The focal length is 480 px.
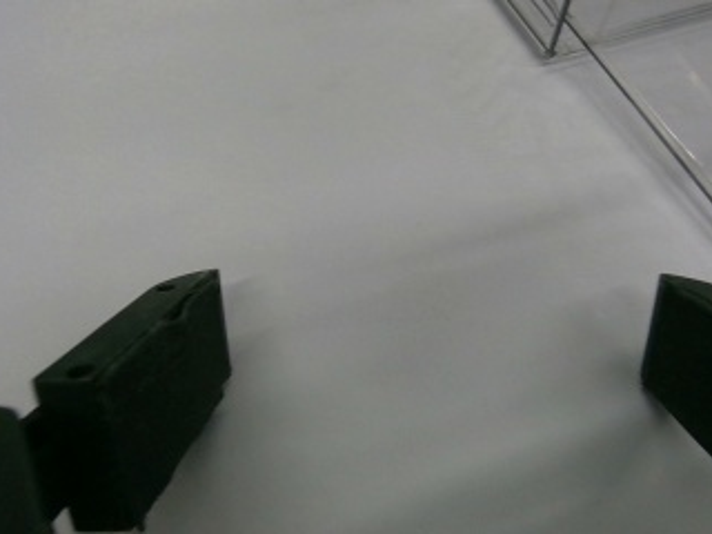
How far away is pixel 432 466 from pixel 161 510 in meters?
0.05

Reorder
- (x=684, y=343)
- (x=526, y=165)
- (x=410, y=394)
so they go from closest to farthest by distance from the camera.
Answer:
(x=684, y=343) < (x=410, y=394) < (x=526, y=165)

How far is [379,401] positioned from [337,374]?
0.42 inches

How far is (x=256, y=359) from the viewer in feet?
0.35

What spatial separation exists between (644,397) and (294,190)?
94mm

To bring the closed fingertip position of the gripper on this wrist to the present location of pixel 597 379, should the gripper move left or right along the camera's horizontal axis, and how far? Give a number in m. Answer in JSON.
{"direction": "right", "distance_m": 0.033}

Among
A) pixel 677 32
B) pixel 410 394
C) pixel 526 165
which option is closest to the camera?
pixel 410 394

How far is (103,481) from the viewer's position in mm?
64

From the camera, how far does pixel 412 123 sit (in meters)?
0.14

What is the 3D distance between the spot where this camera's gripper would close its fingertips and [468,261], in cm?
1.3

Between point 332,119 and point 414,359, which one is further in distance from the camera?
point 332,119

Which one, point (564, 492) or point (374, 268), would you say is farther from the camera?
point (374, 268)

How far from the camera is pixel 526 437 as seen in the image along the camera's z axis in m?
0.09

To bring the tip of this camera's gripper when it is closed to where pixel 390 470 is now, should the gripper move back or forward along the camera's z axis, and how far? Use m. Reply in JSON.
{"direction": "back", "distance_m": 0.019}

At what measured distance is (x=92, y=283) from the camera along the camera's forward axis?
0.387ft

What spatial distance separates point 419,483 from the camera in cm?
9.2

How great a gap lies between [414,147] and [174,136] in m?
0.07

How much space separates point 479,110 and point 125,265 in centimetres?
10.2

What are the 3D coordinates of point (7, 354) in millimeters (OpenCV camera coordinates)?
(-76, 19, 111)

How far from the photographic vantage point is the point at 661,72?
0.453 ft

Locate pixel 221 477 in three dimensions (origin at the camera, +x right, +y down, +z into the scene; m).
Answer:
(-0.026, 0.041, 0.096)

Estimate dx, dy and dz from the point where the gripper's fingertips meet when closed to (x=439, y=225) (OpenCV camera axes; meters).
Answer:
(0.003, -0.018, 0.006)

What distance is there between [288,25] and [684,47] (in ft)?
0.41

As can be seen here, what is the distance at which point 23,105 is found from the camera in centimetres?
14.7

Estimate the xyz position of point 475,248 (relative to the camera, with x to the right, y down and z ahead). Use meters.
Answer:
(0.029, -0.005, 0.115)

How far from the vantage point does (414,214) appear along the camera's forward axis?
0.396ft

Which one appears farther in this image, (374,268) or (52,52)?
(52,52)
